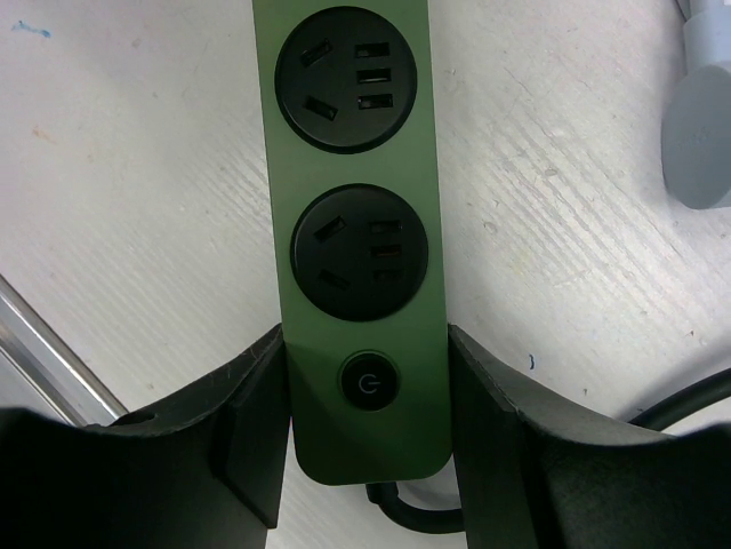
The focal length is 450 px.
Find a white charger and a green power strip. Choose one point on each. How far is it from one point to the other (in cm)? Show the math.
White charger: at (697, 122), depth ≈ 11.6 cm
Green power strip: at (344, 71), depth ≈ 11.0 cm
Difference in the image plane ≈ 9.2 cm
Depth difference = 11.6 − 11.0 = 0.6 cm
Distance = √(difference in the image plane² + depth difference²) = √(9.2² + 0.6²) = 9.2 cm
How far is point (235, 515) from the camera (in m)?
0.084
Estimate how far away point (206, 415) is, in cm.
7.4
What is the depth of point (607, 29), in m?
0.132
